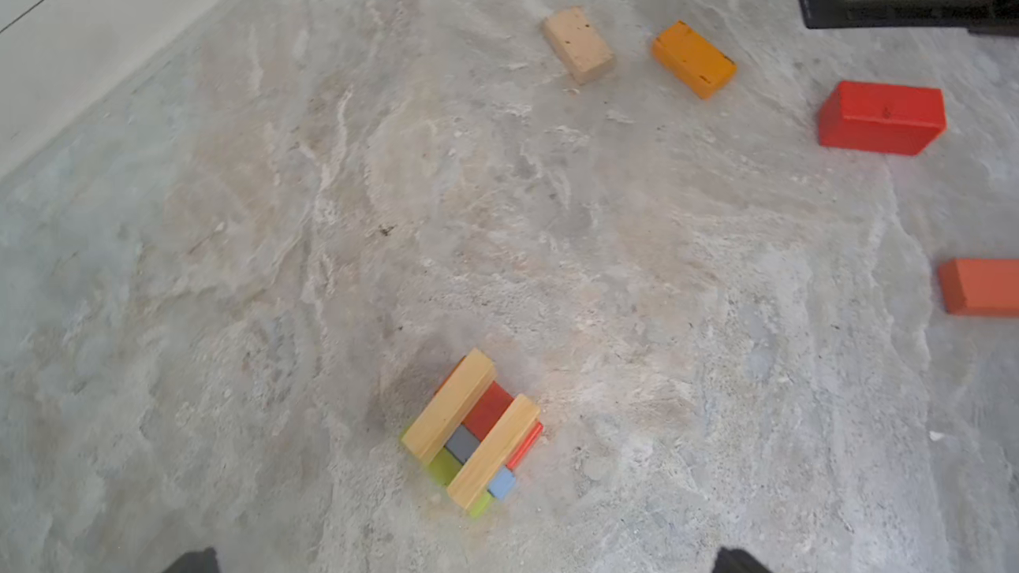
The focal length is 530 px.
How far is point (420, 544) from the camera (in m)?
0.309
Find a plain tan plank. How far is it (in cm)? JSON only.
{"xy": [472, 377], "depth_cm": 28.1}
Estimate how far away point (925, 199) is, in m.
0.346
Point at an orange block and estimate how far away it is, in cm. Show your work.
Location: (987, 288)
Opposite edges: (1010, 317), (1012, 260)
Size in the image = sqrt((1012 - 1010)**2 + (317 - 260)**2) = 57 px
True size ~ 3.2 cm
Depth = focal length * true size / size in the image = 530 * 3.2 / 57 = 29.8 cm
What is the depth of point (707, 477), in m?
0.303
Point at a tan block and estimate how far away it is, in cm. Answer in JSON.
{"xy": [587, 58], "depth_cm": 40.3}
